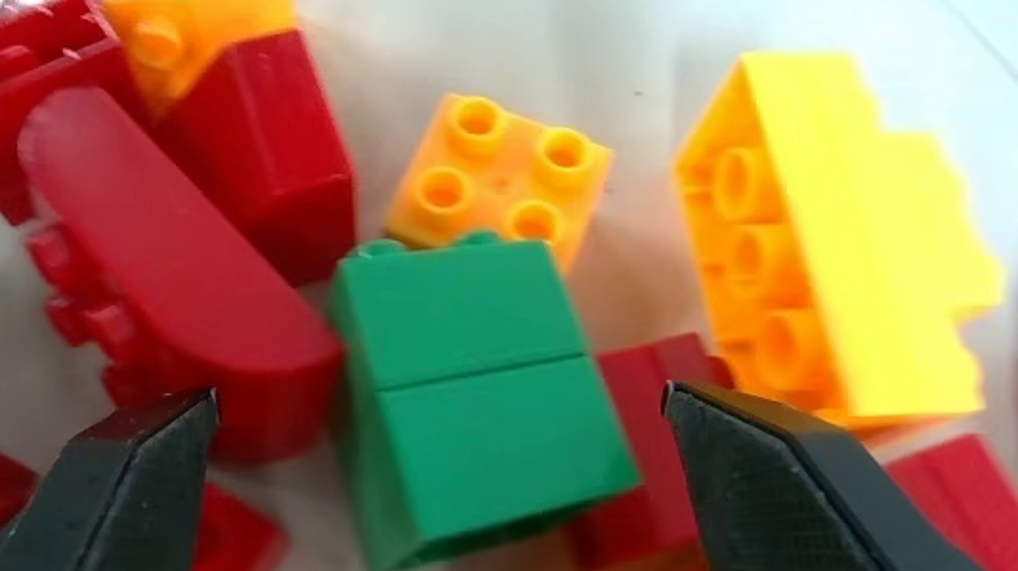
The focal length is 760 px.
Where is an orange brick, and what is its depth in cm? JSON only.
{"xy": [497, 176], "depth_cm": 12.8}
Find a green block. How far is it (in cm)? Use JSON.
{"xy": [468, 394], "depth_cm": 9.8}
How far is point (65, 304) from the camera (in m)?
0.107
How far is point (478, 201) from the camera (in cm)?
12.6
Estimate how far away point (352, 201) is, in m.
0.121
